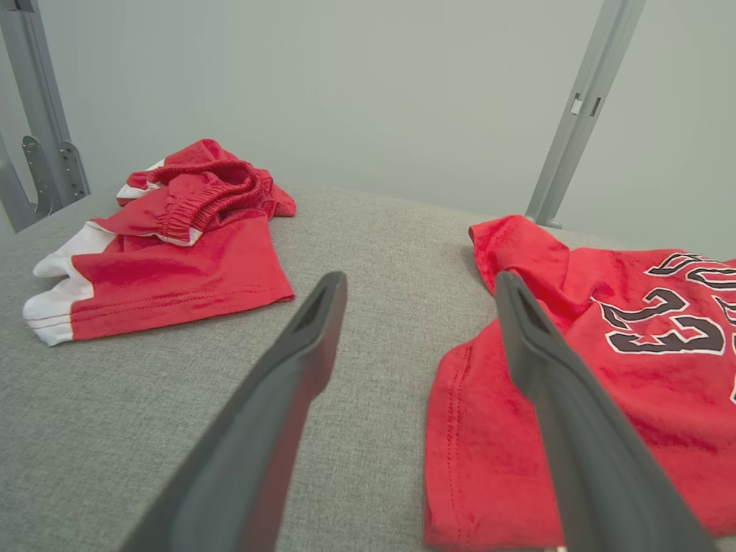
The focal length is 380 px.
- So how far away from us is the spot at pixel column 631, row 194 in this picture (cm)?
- approximately 66.8 cm
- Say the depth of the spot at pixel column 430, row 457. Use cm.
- approximately 19.3 cm
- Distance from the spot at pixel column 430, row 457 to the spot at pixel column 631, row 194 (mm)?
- approximately 716 mm
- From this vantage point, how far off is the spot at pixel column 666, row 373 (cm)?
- approximately 22.2 cm
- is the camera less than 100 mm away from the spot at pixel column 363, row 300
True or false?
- false
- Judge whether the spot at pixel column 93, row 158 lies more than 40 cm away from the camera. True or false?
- true
